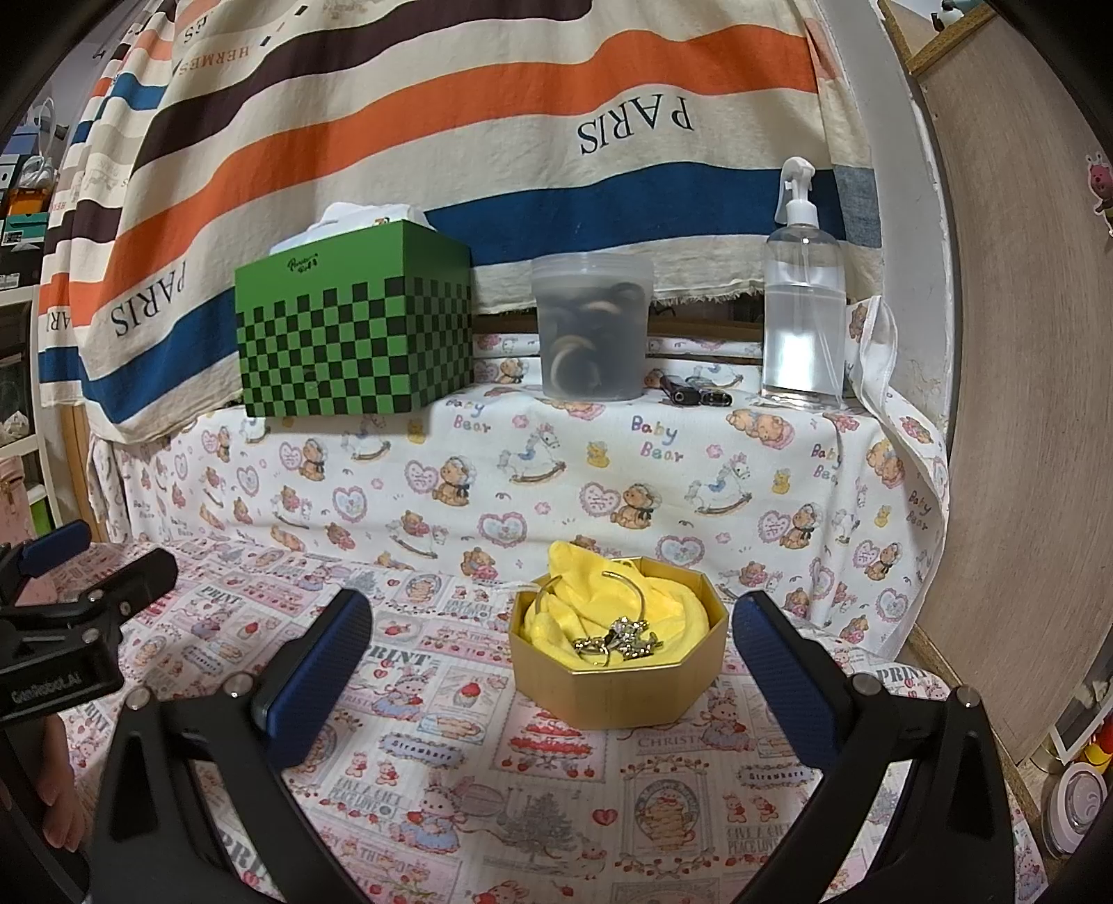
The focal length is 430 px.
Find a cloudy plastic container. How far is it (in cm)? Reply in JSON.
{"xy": [593, 300], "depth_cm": 27.3}
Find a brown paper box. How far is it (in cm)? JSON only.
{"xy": [647, 695], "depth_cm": 17.8}
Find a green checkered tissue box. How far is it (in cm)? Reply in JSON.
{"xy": [353, 321], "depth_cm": 25.6}
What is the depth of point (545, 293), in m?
0.28
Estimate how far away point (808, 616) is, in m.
0.28
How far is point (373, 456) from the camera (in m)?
0.31
